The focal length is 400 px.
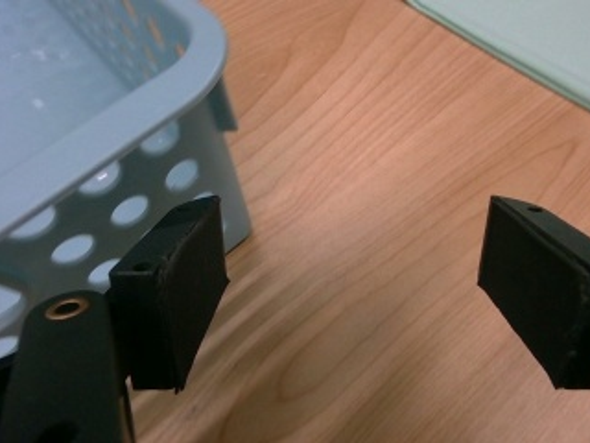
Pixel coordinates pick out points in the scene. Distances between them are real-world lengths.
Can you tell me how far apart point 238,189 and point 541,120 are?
135 millimetres

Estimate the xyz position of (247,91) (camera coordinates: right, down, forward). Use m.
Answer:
(-0.022, -0.062, 0.193)

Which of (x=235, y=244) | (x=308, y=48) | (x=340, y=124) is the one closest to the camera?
(x=235, y=244)

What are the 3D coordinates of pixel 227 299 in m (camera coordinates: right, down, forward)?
(-0.023, 0.028, 0.144)

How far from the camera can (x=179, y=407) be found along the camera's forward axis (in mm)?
128

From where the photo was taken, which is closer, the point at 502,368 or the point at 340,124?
the point at 502,368

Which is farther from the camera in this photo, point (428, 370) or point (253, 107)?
point (253, 107)

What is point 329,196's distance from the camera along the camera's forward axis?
0.159 m

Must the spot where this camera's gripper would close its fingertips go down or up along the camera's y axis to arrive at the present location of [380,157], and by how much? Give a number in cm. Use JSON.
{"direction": "up", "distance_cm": 2.9}

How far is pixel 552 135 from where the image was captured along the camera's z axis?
16.2 centimetres

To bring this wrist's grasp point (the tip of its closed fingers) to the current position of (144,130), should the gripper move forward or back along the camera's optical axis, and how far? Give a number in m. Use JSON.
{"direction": "back", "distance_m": 0.034}

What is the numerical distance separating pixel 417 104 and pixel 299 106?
54mm

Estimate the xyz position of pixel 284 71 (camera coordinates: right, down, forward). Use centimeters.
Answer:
(-0.5, -7.4, 19.7)

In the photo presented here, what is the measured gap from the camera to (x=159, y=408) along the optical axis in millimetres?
129

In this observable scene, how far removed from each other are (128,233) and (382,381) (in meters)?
0.087

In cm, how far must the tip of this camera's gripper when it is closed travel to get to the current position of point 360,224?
4.2

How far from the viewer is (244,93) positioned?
19.2 centimetres

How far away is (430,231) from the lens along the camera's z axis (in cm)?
14.7

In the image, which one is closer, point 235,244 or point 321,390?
point 321,390

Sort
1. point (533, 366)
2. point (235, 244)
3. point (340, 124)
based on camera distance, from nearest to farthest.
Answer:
point (533, 366), point (235, 244), point (340, 124)

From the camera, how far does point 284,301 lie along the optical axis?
14.1 centimetres

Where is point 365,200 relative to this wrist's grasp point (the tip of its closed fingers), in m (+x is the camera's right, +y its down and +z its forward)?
(0.010, -0.010, 0.046)

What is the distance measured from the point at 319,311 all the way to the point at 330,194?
47mm

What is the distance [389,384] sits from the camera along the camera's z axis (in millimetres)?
124

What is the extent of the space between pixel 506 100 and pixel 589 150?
4.0cm

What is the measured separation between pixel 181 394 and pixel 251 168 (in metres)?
0.089

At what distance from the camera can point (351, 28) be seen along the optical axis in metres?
0.208
